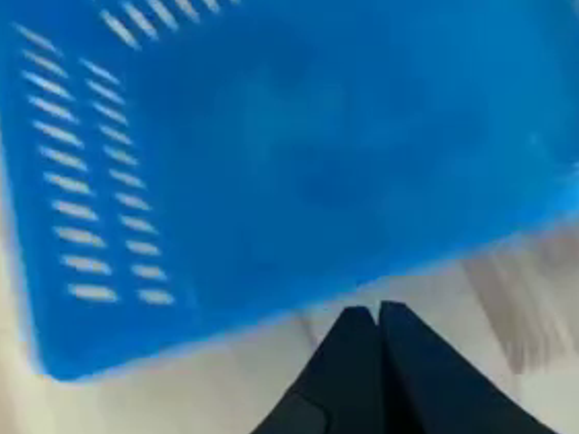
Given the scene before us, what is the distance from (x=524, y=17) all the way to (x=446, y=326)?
0.286 ft

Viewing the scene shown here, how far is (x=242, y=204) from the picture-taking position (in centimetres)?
19.3

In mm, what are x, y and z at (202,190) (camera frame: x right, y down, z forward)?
(-25, -8, 198)

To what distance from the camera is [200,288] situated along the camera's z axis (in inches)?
7.55

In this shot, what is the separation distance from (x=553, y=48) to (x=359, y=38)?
0.176ft

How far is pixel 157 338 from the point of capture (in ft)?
0.433

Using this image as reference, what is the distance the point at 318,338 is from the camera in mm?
181

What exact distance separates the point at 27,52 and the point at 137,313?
0.240 ft

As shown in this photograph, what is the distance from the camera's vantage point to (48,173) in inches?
6.37

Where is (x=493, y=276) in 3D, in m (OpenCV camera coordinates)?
(0.053, 0.015, 0.171)

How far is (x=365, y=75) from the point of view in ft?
0.628

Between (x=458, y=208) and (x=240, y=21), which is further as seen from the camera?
(x=240, y=21)

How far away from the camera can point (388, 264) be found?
124 mm

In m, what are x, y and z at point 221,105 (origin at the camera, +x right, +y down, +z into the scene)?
(-0.020, -0.033, 0.202)

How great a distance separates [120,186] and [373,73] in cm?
7.9

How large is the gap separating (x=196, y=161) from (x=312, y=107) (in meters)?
0.038

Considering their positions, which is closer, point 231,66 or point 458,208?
point 458,208

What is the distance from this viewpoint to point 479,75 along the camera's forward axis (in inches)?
7.17

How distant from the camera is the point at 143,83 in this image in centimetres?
21.1

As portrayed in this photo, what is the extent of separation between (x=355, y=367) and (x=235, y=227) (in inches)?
4.55
